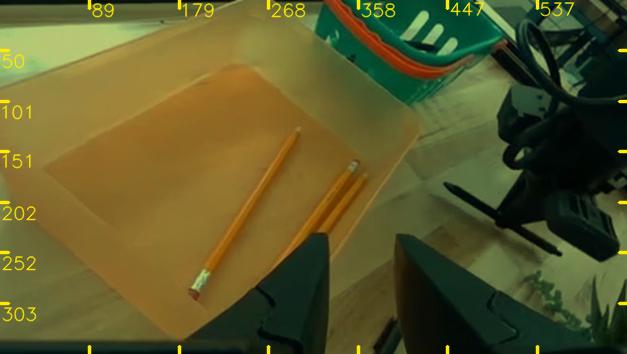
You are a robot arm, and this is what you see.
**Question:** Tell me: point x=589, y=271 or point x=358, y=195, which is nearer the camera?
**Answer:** Point x=358, y=195.

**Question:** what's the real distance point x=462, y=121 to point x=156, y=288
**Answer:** Approximately 0.432 m.

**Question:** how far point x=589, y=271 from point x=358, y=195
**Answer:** Approximately 0.287 m.

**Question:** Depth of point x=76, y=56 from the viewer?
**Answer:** Approximately 0.344 m.

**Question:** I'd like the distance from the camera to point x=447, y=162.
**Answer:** Approximately 0.476 m.

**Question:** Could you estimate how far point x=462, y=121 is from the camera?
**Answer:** Approximately 0.543 m.

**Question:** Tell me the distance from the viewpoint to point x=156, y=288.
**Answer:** Approximately 0.225 m.

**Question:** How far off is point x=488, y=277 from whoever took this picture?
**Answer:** Approximately 0.395 m.

